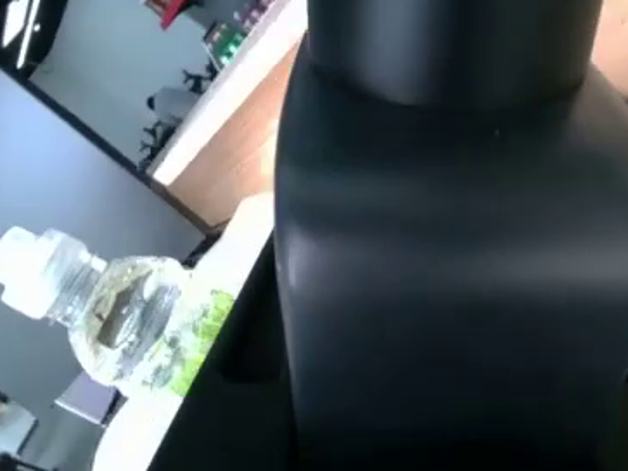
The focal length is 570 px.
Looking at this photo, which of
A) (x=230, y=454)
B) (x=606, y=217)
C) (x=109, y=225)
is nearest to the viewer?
(x=606, y=217)

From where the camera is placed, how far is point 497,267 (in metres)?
0.05

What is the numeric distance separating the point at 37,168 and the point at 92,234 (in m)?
0.09

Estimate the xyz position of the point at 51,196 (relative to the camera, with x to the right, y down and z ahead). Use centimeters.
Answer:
(-29.5, -4.4, 67.0)

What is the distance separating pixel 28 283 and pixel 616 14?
1.283 feet

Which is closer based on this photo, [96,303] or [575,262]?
[575,262]

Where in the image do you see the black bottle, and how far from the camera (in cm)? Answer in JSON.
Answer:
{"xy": [459, 272], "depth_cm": 4.9}

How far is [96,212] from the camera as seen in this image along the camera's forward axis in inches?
26.11

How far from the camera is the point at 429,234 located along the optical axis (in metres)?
0.05

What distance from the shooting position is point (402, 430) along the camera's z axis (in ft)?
0.21

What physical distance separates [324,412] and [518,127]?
3.7 cm

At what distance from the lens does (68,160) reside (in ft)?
2.06

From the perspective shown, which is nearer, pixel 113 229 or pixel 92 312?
pixel 92 312

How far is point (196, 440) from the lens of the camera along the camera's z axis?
0.236ft

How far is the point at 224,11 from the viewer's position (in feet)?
7.16

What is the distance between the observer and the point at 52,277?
0.28 metres

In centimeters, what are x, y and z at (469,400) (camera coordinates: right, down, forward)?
(1.7, 1.8, 5.9)

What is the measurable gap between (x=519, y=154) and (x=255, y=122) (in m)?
0.64
